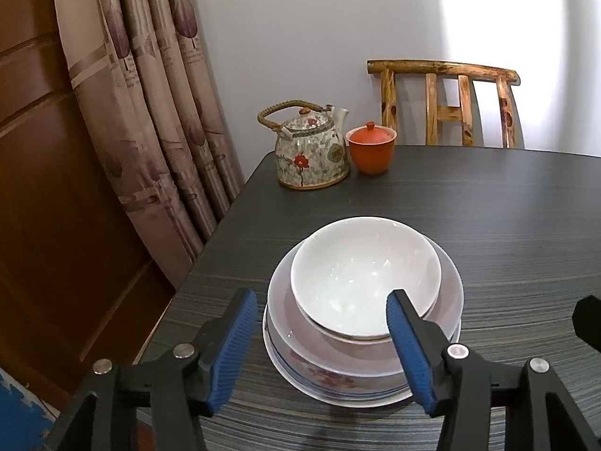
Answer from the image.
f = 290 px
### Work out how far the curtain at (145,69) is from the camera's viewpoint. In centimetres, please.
Around 56 cm.

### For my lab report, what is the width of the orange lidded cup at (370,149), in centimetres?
Around 8 cm across.

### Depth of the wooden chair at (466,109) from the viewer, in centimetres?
63 cm, roughly.

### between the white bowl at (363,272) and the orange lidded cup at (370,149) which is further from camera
It would be the orange lidded cup.

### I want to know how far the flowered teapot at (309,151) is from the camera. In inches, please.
The flowered teapot at (309,151) sits about 18 in away.

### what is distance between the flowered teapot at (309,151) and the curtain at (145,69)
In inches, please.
20 in or so.

